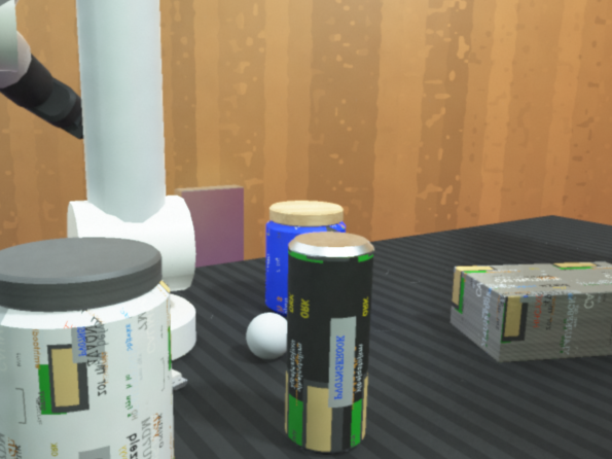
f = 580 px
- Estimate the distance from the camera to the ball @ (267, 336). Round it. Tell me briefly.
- 48 centimetres, roughly.
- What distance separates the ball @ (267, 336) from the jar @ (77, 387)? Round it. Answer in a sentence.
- I'd say 25 centimetres.
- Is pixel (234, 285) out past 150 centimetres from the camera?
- No.
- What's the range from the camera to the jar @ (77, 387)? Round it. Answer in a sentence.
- Its depth is about 24 centimetres.
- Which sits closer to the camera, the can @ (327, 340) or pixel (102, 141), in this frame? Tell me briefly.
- Should be the can @ (327, 340).
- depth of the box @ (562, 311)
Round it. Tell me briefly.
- Roughly 51 centimetres.
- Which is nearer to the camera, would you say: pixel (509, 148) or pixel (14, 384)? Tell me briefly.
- Should be pixel (14, 384).
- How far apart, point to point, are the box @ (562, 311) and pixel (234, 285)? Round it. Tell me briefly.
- Approximately 36 centimetres.
